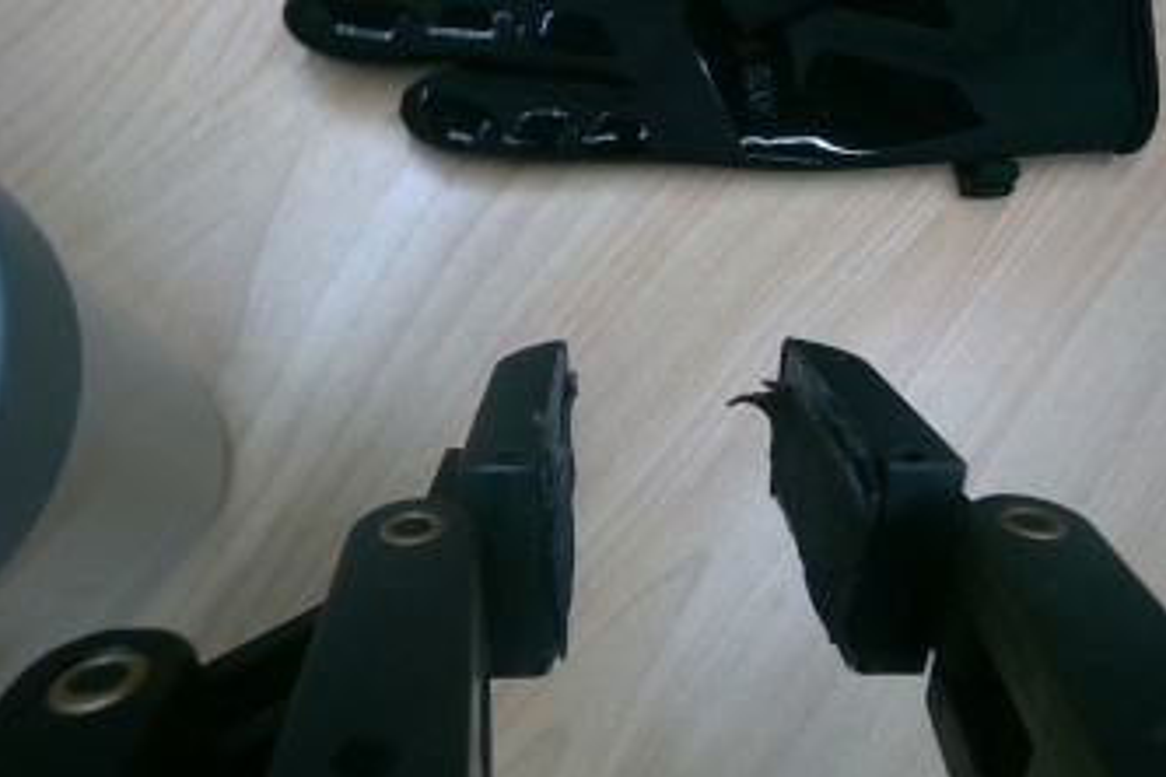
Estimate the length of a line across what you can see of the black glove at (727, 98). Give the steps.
True size ≈ 19.1 cm
Edge pixels: (404, 98), (1157, 98)
Size in pixels = 1157 - 404 = 753 px
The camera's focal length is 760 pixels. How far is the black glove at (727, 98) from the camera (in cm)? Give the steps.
Distance from the camera = focal length · true size / size in pixels = 760 · 19.1 / 753 = 19.3 cm
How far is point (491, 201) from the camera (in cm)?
18.6
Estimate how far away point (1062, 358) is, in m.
0.20
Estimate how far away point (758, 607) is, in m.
0.17
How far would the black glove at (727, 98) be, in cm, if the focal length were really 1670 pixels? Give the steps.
Distance from the camera = focal length · true size / size in pixels = 1670 · 19.1 / 753 = 42.4 cm
